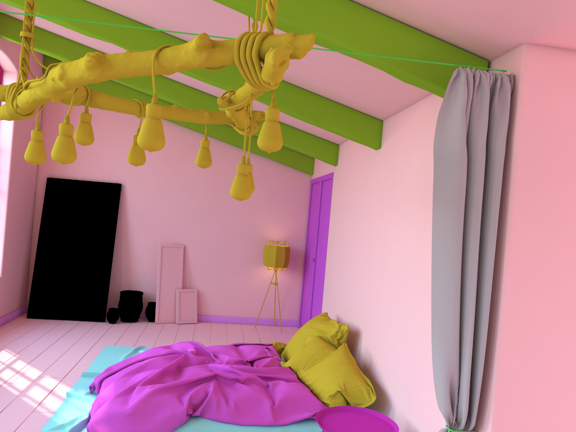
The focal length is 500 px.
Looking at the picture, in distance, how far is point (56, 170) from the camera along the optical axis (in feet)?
26.5

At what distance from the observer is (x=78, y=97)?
8.71 feet

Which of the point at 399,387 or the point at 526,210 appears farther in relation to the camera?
the point at 399,387

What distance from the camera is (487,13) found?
2.56 m

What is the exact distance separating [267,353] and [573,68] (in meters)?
3.99

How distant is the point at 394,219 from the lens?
14.6 ft

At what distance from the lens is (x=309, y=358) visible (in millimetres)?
4923

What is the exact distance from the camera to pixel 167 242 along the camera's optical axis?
835 cm

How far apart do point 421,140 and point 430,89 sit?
0.97 m

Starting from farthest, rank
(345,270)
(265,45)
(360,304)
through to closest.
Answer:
1. (345,270)
2. (360,304)
3. (265,45)

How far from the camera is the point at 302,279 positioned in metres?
8.65

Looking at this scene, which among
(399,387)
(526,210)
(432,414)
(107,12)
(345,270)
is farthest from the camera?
(345,270)

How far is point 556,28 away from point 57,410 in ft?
15.4

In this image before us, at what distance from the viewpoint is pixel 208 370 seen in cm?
463

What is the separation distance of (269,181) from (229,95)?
6.32 meters

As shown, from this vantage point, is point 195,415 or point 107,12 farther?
point 107,12

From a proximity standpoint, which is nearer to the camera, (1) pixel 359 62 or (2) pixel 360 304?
(1) pixel 359 62

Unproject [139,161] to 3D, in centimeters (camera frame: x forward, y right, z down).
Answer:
(278, -83, -33)

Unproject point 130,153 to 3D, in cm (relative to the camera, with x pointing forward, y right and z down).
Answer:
(278, -88, -38)

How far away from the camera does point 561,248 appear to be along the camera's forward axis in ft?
9.06

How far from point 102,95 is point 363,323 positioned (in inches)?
136

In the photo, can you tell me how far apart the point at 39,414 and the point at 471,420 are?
3556 mm

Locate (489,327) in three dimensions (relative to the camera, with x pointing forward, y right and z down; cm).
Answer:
(282, 114, 60)
